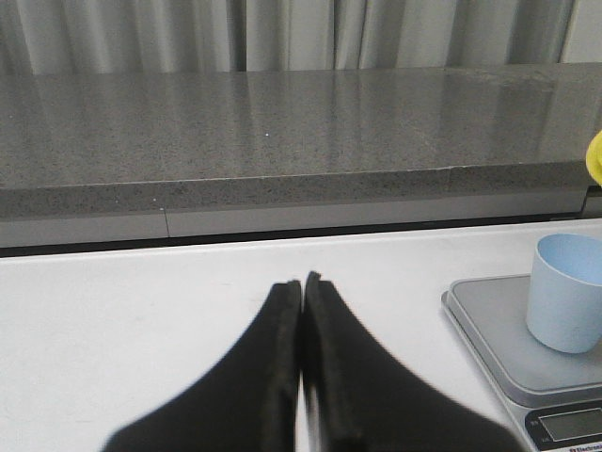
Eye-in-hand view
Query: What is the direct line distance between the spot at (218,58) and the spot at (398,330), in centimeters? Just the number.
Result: 85.4
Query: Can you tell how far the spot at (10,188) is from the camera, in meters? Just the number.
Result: 0.548
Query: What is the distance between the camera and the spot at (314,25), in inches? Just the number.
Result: 43.0
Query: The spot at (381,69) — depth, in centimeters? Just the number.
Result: 115.0
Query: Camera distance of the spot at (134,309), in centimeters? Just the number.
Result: 50.2
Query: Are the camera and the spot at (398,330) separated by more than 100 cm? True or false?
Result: false
